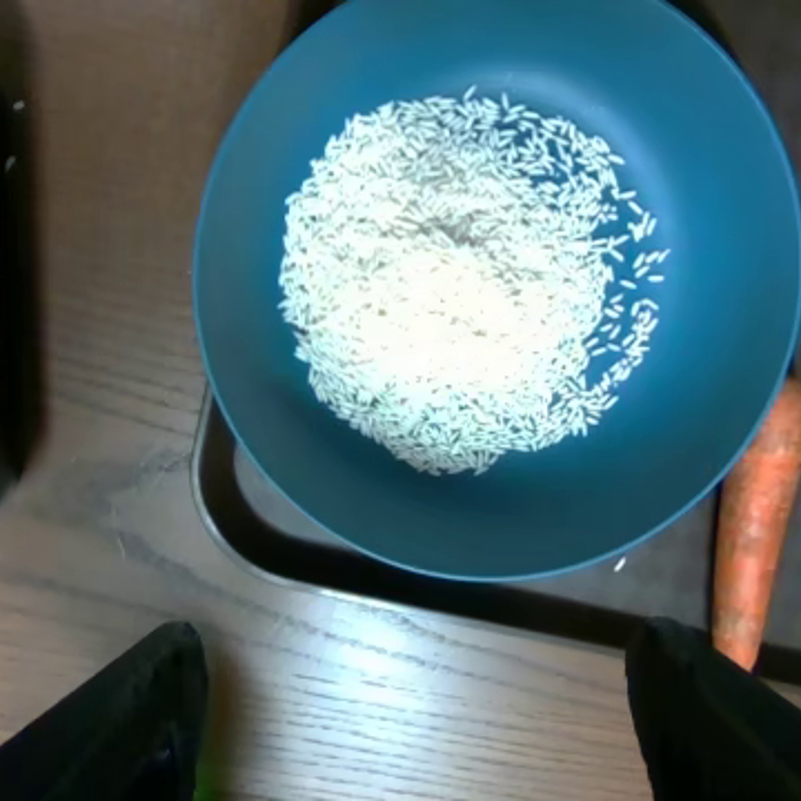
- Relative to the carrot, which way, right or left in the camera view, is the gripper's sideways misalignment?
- left
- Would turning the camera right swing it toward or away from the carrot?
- toward
